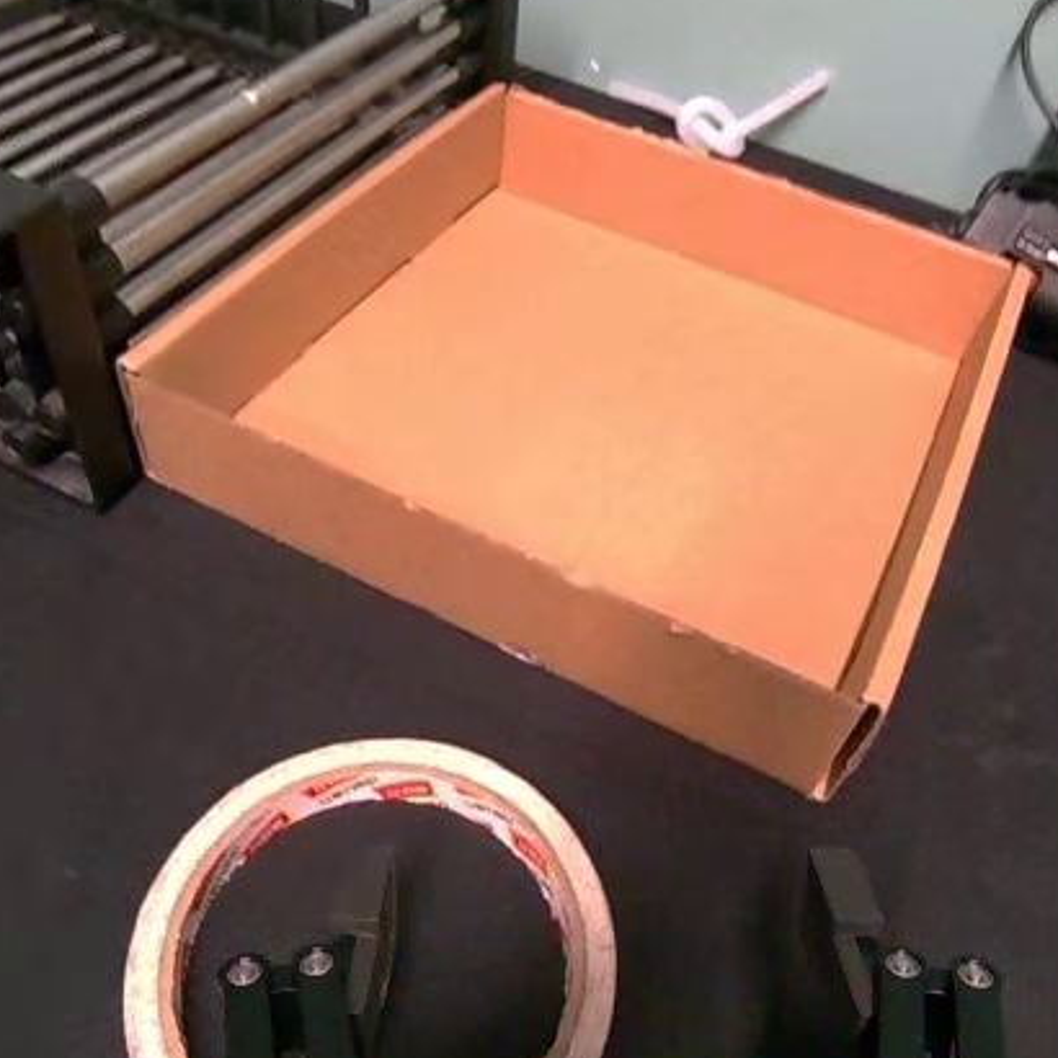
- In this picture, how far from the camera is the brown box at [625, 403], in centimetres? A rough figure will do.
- 32 cm
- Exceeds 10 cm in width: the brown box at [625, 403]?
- Yes
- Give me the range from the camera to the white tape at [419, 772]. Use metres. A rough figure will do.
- 0.22 m
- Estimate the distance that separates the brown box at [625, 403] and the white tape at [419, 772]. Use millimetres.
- 147 mm
